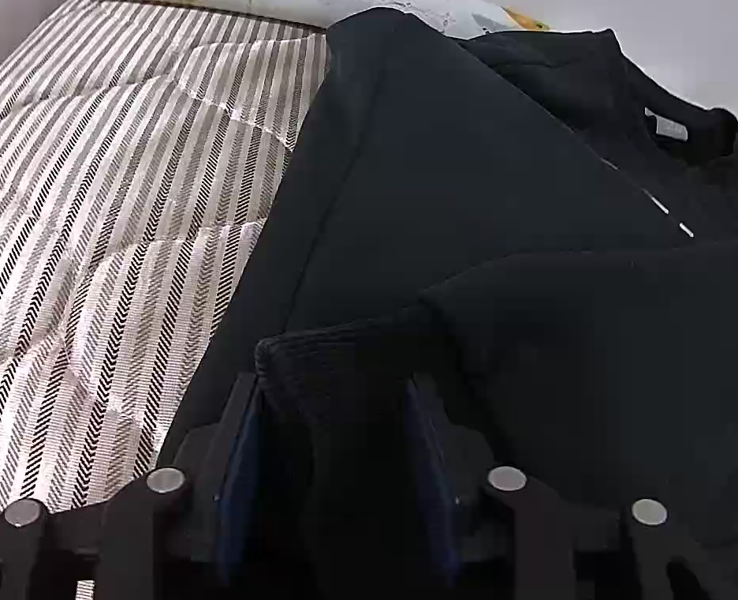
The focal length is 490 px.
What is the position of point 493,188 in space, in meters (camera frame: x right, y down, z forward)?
(0.050, -0.044, 0.186)

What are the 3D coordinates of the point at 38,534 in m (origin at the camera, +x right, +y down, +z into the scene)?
(-0.055, 0.041, 0.062)

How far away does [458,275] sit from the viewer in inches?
6.08

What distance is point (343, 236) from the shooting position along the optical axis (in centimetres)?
16.0

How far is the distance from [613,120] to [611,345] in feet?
0.67

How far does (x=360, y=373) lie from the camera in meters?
0.13

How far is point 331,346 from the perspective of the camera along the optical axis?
12.9 centimetres

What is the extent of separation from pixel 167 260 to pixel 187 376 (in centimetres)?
4.6

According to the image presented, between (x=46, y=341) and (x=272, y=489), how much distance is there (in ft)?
0.29

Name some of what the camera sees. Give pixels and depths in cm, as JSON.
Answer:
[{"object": "black sweatshirt", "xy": [498, 189], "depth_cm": 18.6}, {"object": "striped mattress", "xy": [44, 205], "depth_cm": 15.6}, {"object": "ribbed cuff", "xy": [336, 356], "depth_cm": 12.8}]

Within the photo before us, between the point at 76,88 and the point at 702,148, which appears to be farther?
the point at 702,148

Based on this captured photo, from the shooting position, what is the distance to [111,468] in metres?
0.12

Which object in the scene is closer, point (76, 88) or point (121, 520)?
point (121, 520)

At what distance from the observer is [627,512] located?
0.248ft

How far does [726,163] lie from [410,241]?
1.179 ft

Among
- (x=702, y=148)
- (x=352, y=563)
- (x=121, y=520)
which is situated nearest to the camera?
(x=121, y=520)

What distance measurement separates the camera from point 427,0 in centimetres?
27.7

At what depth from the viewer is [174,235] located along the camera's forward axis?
0.17 m
